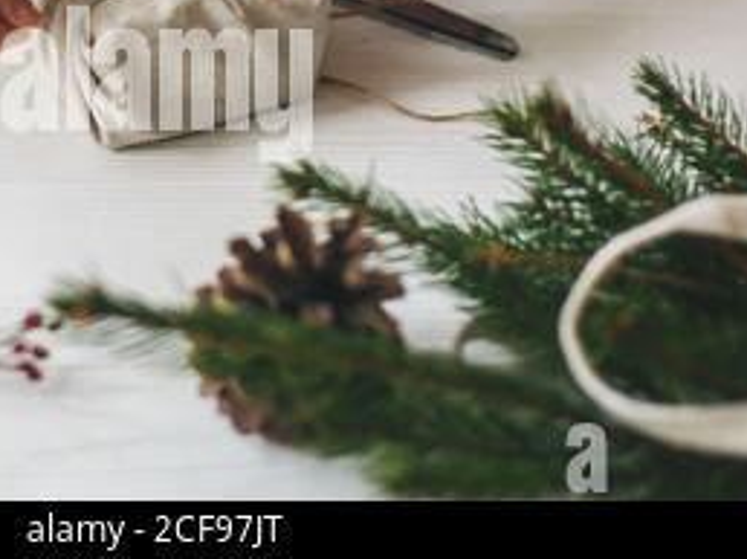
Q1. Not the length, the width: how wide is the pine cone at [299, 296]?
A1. 7.5 centimeters.

